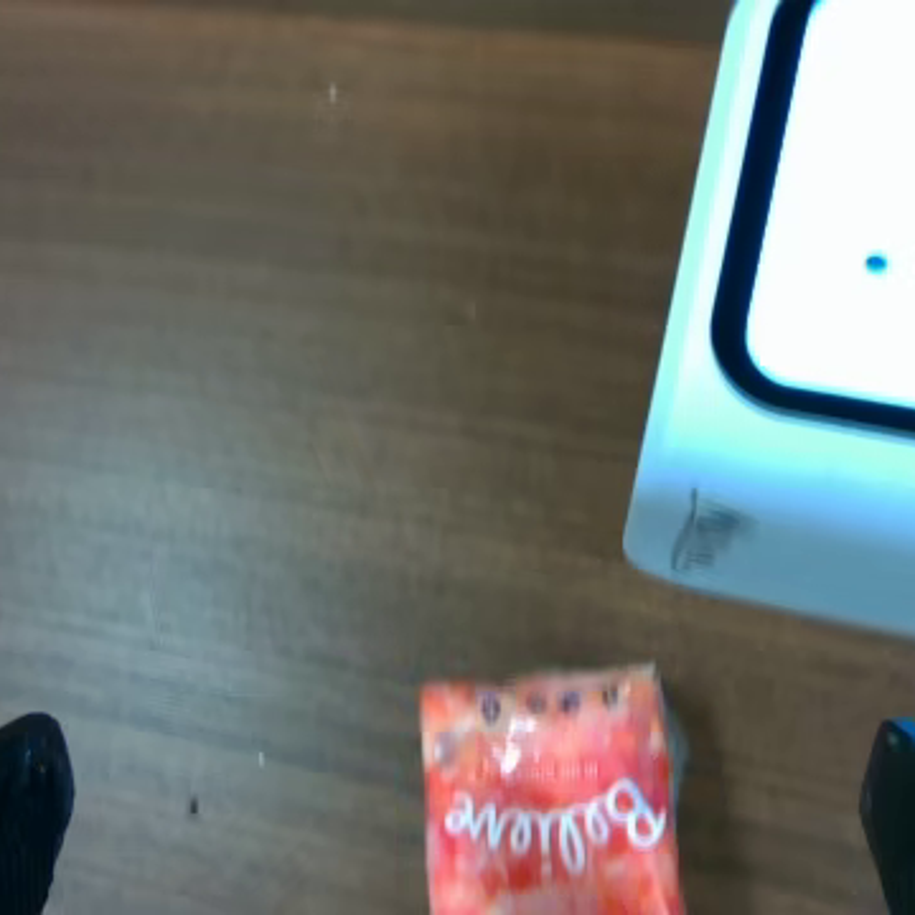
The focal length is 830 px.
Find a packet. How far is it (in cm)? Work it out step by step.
Location: (552, 748)
Endpoints: (427, 801), (673, 789)
Size in the image = √((673 - 427)² + (801 - 789)²) = 246 px
Actual size ≈ 5.0 cm
Depth = focal length · actual size / size in the image = 830 · 5.0 / 246 = 16.9 cm
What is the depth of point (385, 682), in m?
0.207
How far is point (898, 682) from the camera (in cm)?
19.2
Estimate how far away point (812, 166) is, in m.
0.152
